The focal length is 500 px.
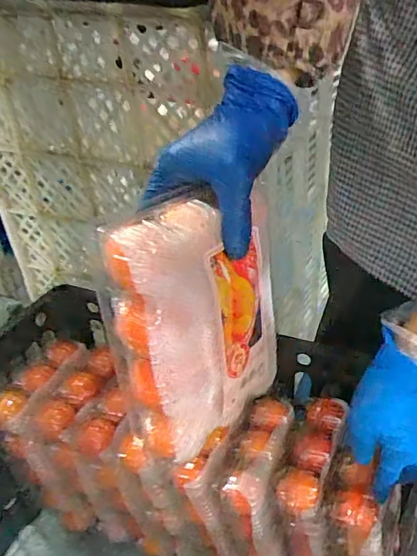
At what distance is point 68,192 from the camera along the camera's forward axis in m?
0.666

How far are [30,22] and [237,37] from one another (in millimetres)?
323

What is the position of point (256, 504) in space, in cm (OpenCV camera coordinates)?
(4.3, 19.9, 42.3)

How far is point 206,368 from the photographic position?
0.345 meters

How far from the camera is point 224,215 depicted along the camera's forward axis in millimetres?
329

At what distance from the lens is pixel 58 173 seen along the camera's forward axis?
662 millimetres

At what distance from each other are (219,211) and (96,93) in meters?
0.313

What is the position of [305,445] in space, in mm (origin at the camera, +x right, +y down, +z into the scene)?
(94, 162, 460)

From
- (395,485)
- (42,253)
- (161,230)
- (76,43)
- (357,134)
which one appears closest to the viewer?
(161,230)

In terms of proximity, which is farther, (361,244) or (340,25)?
(361,244)

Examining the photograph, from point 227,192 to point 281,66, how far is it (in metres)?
0.092

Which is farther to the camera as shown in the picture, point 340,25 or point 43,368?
point 43,368

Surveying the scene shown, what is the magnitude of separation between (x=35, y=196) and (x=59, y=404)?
0.954ft

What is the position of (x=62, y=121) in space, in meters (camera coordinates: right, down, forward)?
(-0.161, -0.176, 0.615)

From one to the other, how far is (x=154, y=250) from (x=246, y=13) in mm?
158

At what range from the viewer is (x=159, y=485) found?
1.564 ft

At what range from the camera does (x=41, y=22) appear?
1.833 ft

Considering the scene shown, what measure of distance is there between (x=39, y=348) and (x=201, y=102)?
33.1cm

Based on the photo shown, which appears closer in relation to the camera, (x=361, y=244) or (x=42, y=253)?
(x=361, y=244)

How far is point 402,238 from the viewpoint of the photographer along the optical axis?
0.420m

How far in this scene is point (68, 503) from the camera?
1.902 feet

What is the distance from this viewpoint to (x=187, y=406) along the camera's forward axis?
0.344m

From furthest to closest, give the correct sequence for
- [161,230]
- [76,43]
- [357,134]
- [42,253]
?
[42,253] > [76,43] > [357,134] > [161,230]
